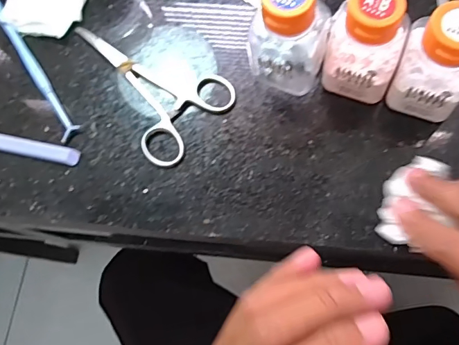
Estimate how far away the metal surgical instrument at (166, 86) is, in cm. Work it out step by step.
Edge pixels: (74, 31), (234, 88)
True size ≈ 11.4 cm
Size in pixels = √((234 - 74)² + (88 - 31)²) = 170 px
Focal length ≈ 420 px
Distance = focal length × true size / size in pixels = 420 × 11.4 / 170 = 28.2 cm
